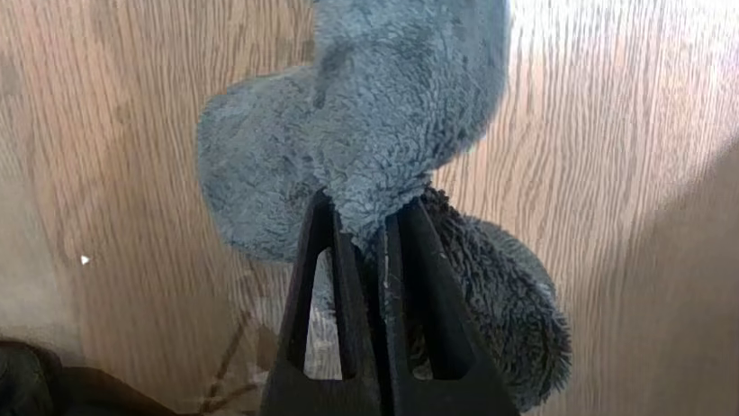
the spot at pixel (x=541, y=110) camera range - 47.0 cm
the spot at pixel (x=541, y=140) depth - 48.0 cm
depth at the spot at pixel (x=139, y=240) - 48.2 cm
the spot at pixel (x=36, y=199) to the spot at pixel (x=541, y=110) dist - 41.9 cm
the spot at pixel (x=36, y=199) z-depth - 46.0 cm
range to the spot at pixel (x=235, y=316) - 51.9 cm
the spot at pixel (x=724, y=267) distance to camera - 53.8 cm
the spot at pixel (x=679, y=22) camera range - 45.4 cm
